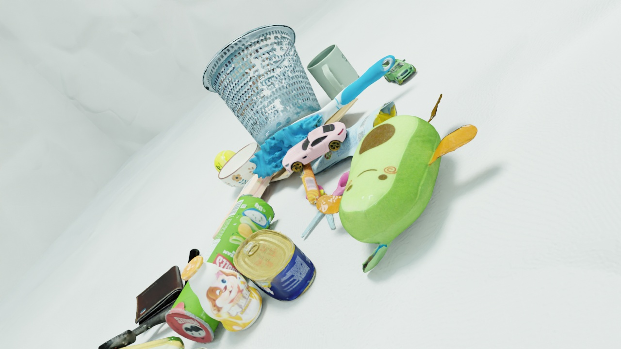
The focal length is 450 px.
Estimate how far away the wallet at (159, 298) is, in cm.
82.1
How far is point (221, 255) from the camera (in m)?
0.640
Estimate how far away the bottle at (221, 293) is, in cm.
56.8
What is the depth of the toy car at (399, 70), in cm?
86.2
